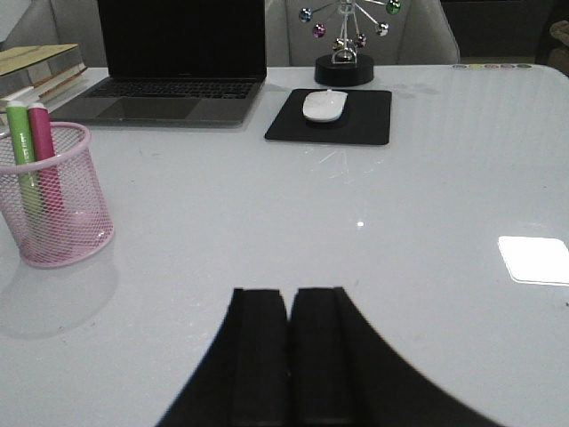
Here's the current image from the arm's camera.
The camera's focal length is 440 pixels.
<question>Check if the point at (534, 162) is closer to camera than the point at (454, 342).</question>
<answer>nope</answer>
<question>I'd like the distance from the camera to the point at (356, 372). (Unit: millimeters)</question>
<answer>81 millimetres</answer>
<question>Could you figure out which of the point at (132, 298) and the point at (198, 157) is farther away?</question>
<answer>the point at (198, 157)</answer>
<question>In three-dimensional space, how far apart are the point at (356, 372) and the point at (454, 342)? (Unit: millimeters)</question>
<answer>246 millimetres</answer>
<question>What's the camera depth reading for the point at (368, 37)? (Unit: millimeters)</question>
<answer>971 millimetres</answer>
